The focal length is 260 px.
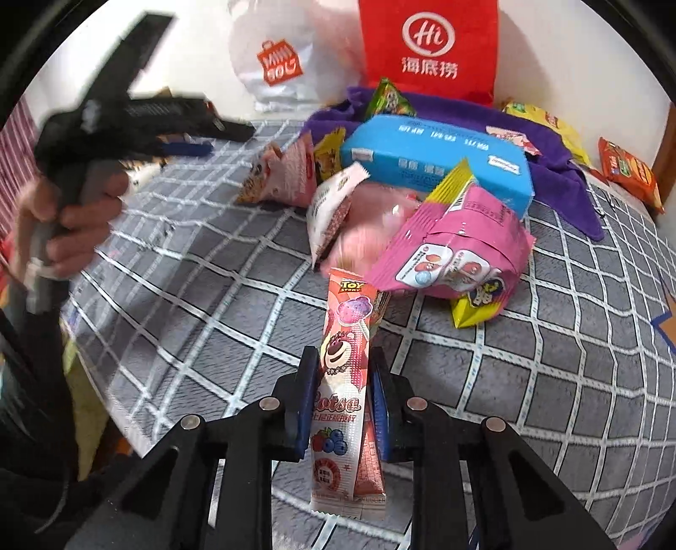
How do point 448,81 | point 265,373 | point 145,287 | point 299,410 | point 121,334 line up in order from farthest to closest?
point 448,81 > point 145,287 > point 121,334 > point 265,373 > point 299,410

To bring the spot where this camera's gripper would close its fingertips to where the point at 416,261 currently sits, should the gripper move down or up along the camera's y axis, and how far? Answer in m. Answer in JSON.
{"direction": "up", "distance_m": 0.050}

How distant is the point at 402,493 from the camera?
0.102 meters

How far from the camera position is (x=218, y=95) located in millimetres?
588

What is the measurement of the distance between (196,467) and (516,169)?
243 mm

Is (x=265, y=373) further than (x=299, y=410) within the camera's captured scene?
Yes

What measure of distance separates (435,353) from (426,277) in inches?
1.77

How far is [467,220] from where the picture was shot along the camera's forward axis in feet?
0.389

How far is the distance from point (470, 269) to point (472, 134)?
152 mm

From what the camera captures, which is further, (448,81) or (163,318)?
(448,81)

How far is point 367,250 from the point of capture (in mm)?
155

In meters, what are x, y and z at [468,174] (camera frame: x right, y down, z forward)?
(0.076, -0.069, 0.135)

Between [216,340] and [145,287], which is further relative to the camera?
[145,287]

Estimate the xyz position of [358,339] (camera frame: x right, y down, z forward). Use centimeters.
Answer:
(0.6, 2.0, 10.0)

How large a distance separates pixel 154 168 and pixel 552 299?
1.322 metres

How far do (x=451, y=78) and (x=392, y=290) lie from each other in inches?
16.18

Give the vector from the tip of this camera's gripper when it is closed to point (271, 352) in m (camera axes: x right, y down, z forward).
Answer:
(-0.045, 0.003, 0.023)

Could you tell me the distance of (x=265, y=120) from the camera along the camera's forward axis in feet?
1.187

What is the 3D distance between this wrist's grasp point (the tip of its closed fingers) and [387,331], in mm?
33

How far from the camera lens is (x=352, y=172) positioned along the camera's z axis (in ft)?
0.479

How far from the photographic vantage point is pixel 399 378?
0.093 metres

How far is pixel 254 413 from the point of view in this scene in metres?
0.071

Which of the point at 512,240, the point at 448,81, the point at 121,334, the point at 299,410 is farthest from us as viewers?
the point at 448,81

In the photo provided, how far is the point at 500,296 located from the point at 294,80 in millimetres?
491

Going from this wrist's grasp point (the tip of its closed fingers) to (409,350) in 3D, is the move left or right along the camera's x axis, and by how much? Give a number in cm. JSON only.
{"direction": "right", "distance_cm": 3.6}

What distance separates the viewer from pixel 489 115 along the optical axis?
0.306 meters

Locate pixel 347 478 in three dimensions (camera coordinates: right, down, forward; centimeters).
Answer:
(0.2, 7.1, 7.8)
